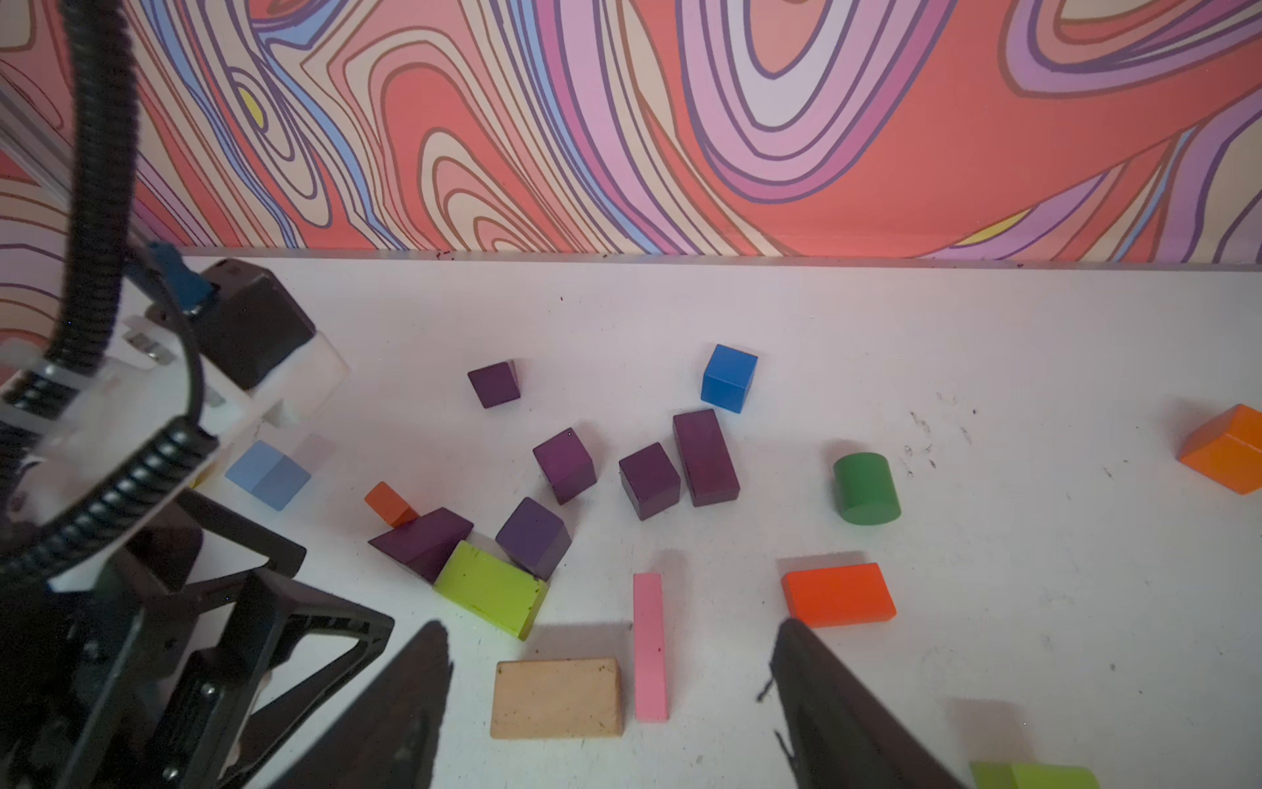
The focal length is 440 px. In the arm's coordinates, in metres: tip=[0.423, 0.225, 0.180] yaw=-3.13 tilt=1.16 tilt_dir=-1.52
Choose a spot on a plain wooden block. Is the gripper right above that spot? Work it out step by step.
Plain wooden block: at (559, 699)
Going straight down, the gripper lands at: (639, 721)
Offset right in the image ≈ -0.038 m
Offset up in the image ≈ 0.008 m
Image right, in the arm's axes = (cos(yaw), sin(yaw)) = (cos(-3.13), sin(-3.13)) = (-1.000, -0.012)
Image up, in the arm's axes = (-sin(yaw), cos(yaw)) = (0.012, -1.000)
Move = offset right × image right + offset up × image up = -0.038 × (-1.000, -0.012) + 0.008 × (0.012, -1.000) = (0.038, -0.008) m
Target = tip + move = (0.423, 0.225) + (0.038, -0.008) = (0.461, 0.217) m
Distance to move = √(0.038² + (-0.008)²) = 0.039 m
Lined up (within 0.02 m)? 0.039 ≥ 0.02, so no
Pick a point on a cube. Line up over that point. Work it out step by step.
Cube: at (532, 538)
Going straight down, the gripper lands at: (639, 721)
Offset right in the image ≈ -0.060 m
Offset up in the image ≈ 0.083 m
Image right, in the arm's axes = (cos(yaw), sin(yaw)) = (cos(-3.13), sin(-3.13)) = (-1.000, -0.012)
Image up, in the arm's axes = (-sin(yaw), cos(yaw)) = (0.012, -1.000)
Move = offset right × image right + offset up × image up = -0.060 × (-1.000, -0.012) + 0.083 × (0.012, -1.000) = (0.061, -0.082) m
Target = tip + move = (0.423, 0.225) + (0.061, -0.082) = (0.484, 0.143) m
Distance to move = √(0.061² + (-0.082)²) = 0.102 m
Lined up before moving (within 0.02 m)? 0.102 ≥ 0.02, so no
